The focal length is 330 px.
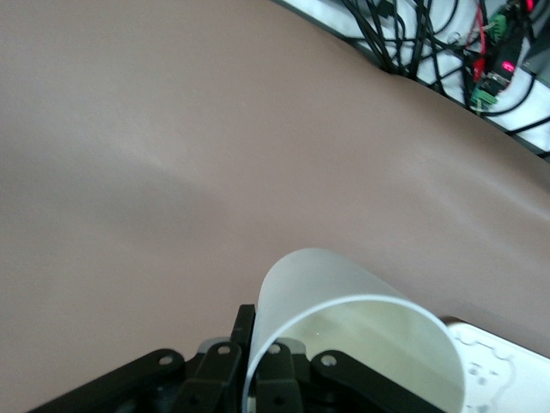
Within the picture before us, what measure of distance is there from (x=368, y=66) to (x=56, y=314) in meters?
0.433

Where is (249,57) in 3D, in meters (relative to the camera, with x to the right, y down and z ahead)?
(-0.030, -0.166, 0.359)

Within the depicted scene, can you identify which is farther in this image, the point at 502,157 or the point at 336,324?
the point at 502,157

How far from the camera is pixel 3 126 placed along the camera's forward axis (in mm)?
338

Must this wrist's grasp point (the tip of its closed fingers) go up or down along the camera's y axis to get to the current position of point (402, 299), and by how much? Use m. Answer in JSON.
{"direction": "up", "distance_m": 0.031}

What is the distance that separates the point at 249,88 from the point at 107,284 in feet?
0.852

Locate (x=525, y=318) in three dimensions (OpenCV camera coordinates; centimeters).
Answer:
(30.1, 13.2, 40.1)

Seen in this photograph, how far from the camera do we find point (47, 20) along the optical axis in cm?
33.8

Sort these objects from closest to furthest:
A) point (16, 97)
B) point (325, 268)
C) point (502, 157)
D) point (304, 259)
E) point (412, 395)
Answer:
1. point (412, 395)
2. point (325, 268)
3. point (304, 259)
4. point (16, 97)
5. point (502, 157)

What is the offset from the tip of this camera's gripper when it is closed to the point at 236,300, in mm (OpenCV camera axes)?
(-35, 37, 203)

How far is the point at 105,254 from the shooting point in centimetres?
35.2

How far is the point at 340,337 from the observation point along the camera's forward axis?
7.64 inches

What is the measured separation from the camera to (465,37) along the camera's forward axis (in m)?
0.384

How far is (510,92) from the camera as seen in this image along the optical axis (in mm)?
398

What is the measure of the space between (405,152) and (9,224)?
0.433 meters

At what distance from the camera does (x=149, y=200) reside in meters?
0.355

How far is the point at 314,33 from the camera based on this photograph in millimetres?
365

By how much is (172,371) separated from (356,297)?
0.212ft

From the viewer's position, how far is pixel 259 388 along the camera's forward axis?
0.093 metres

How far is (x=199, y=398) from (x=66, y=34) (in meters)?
0.394

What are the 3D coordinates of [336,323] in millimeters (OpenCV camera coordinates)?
(35, 67, 198)

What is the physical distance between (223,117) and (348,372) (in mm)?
307

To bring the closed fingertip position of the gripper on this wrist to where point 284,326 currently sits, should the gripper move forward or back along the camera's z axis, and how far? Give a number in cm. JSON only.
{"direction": "back", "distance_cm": 5.2}

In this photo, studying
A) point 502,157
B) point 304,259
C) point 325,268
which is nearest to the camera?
point 325,268

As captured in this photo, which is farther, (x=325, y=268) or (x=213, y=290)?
(x=213, y=290)

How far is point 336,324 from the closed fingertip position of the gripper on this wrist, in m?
0.056

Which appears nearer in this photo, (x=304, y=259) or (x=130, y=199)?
(x=304, y=259)
